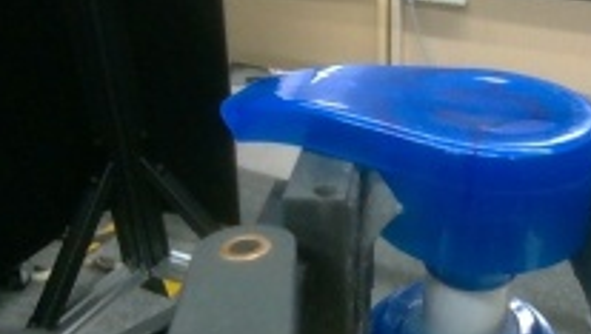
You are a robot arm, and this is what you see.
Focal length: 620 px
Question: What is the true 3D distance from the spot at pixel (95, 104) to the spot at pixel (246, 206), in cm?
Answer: ~62cm

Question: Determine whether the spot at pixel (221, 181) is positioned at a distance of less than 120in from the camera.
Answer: Yes

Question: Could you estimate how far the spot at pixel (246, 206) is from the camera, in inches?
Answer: ~72in

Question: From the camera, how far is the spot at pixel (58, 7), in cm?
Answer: ~129cm

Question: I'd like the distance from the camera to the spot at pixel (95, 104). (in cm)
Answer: ~133cm

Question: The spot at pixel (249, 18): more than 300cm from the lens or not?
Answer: No

